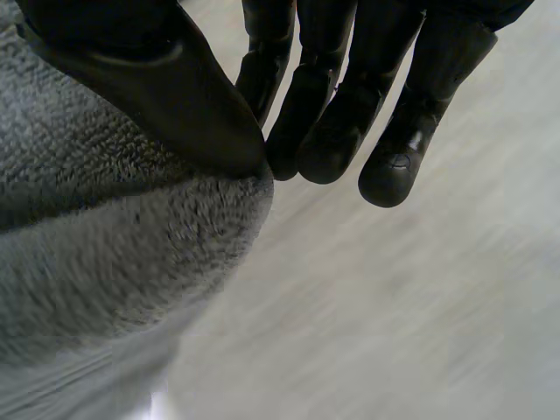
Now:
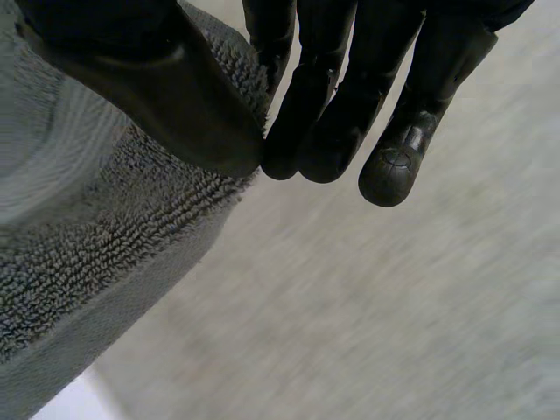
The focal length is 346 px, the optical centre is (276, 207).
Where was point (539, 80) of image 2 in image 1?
out of view
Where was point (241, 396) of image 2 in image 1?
out of view
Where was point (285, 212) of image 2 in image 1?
[457, 343]
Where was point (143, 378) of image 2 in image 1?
out of view
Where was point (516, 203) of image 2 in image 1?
out of view
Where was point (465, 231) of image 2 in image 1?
out of view
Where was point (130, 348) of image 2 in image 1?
out of view
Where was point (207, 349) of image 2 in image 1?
out of view
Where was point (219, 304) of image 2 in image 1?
out of view
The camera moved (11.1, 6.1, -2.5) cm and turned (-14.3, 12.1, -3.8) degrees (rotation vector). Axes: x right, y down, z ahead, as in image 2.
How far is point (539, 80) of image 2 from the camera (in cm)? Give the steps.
Match in image 1: out of view, so can't triangulate
Depth: about 52.8 cm
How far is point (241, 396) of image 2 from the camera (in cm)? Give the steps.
Match in image 1: out of view, so can't triangulate
Depth: about 52.0 cm
